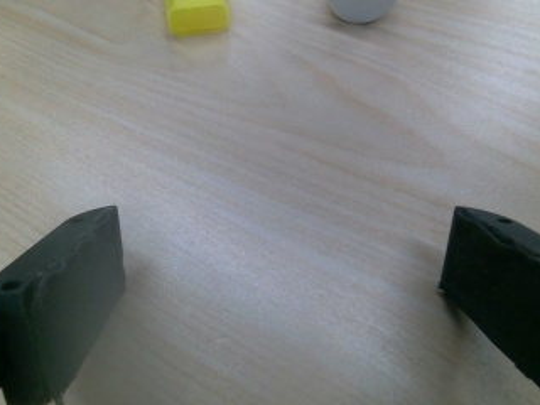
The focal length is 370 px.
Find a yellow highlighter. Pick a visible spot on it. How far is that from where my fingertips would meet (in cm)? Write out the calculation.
Where the fingertips would meet: at (279, 223), depth: about 11.2 cm
Yellow highlighter: at (193, 21), depth: about 14.0 cm
Ahead = object depth - fingertip depth = 14.0 - 11.2 = 2.8 cm
Right of the fingertips: about -3.1 cm
Down from the fingertips: about -7.6 cm
Straight-line distance = sqrt(ahead^2 + right^2 + down^2) = sqrt(2.8^2 + (-3.1)^2 + (-7.6)^2) = 8.7 cm
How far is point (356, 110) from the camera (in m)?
0.128
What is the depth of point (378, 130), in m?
0.123
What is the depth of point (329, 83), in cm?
13.4
